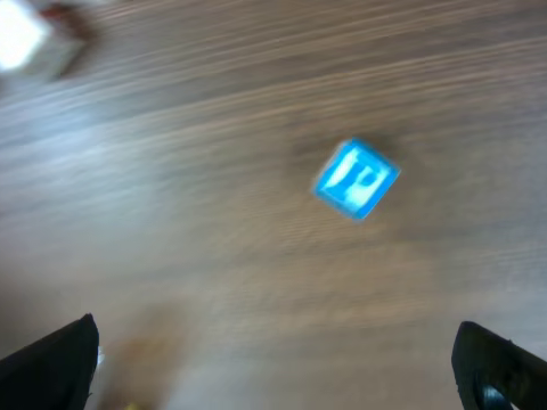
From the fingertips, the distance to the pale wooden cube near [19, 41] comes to 19.5cm.
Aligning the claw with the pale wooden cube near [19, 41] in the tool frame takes 13.0cm to the left and 6.9cm up.
